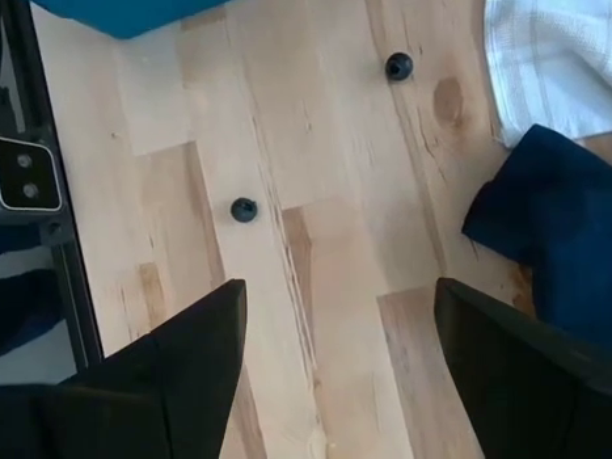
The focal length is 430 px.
Would the test x > width / 2 evaluate to true for the white cloth at column 602, row 53? -> yes
Which vertical edge of the picture, right or left, is nearest to the navy cloth at column 610, row 230? -> right
